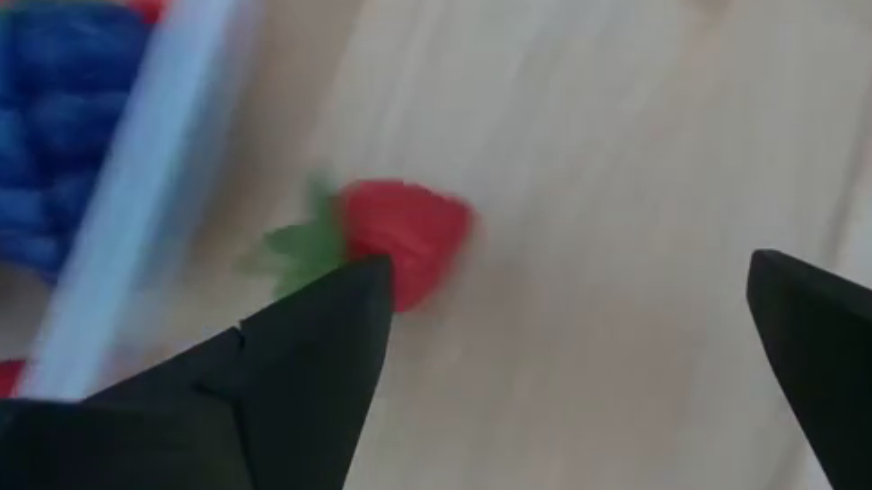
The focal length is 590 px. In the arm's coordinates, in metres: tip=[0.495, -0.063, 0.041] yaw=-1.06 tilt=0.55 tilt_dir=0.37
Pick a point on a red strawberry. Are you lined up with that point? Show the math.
Red strawberry: at (148, 2)
Where the gripper would land: (550, 285)
Offset right in the picture ≈ -0.093 m
Offset up in the picture ≈ 0.061 m
Picture right, in the arm's axes = (cos(yaw), sin(yaw)) = (cos(-1.06), sin(-1.06)) = (0.489, -0.872)
Picture up, in the arm's axes = (-sin(yaw), cos(yaw)) = (0.872, 0.489)
Move = offset right × picture right + offset up × picture up = -0.093 × (0.489, -0.872) + 0.061 × (0.872, 0.489) = (0.008, 0.111) m
Target = tip + move = (0.495, -0.063) + (0.008, 0.111) = (0.503, 0.048) m
Length of the move = √(0.008² + 0.111²) = 0.111 m
Lined up (within 0.02 m)? 0.111 ≥ 0.02, so no
